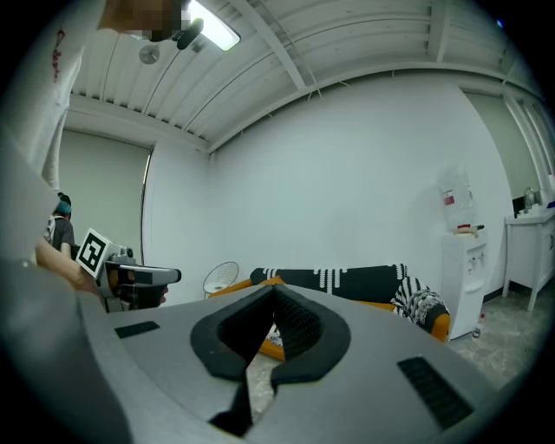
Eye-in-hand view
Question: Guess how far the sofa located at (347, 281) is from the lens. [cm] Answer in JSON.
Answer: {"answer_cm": 99}

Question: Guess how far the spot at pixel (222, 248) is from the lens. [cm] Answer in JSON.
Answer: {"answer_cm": 196}

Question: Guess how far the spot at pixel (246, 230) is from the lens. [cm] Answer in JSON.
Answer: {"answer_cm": 172}

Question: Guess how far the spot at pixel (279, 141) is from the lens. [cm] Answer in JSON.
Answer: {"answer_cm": 155}

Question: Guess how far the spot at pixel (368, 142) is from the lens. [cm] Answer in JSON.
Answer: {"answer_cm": 102}

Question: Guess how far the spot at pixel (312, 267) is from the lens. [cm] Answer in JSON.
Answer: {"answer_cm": 124}

